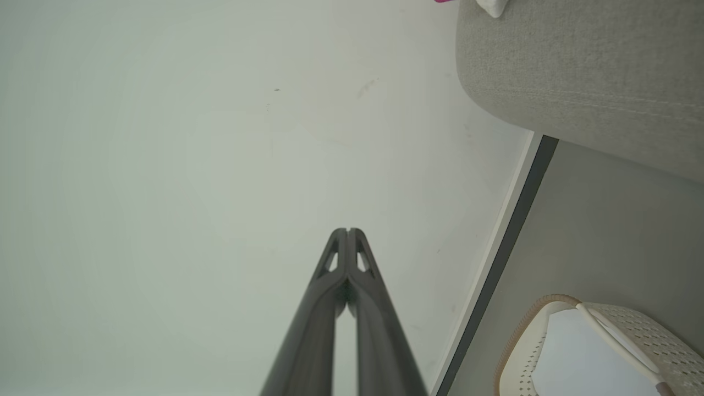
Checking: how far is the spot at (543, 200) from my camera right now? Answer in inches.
Looks like 24.2 inches.
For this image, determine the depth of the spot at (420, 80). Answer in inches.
Roughly 19.9 inches.
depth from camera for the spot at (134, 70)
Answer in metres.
That's 0.469 metres.
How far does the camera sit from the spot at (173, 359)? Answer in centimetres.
80.1 centimetres from the camera.
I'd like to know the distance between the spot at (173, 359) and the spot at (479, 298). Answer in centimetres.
Close to 92.9 centimetres.
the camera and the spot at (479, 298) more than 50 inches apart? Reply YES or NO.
NO
